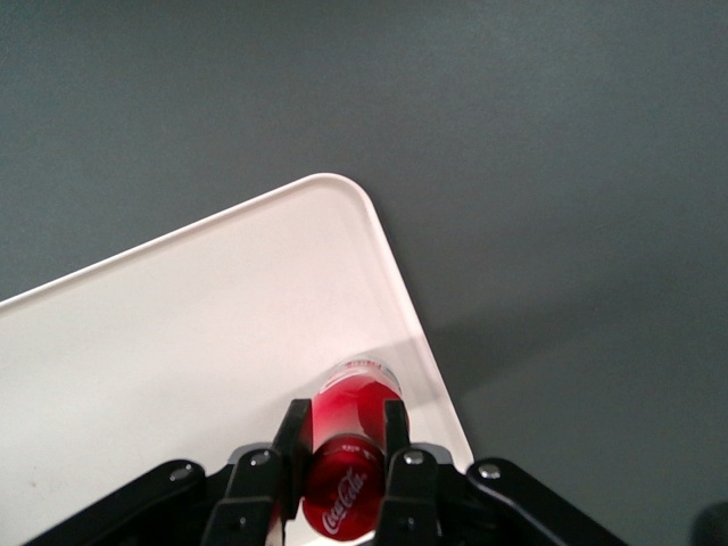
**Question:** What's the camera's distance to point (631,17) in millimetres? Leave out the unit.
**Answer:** 311

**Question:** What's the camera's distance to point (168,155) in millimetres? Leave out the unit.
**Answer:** 297

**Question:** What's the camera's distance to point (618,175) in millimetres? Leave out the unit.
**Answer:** 323

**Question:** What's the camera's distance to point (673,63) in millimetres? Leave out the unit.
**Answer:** 317

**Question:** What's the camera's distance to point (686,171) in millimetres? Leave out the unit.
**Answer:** 326

